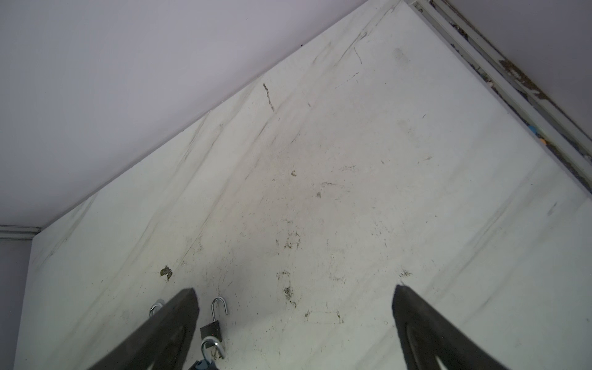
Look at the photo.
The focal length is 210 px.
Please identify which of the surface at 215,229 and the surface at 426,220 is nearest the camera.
the surface at 426,220
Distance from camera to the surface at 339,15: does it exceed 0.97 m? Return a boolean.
false
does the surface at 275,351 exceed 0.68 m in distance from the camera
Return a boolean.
false
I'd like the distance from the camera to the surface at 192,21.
about 0.339 m
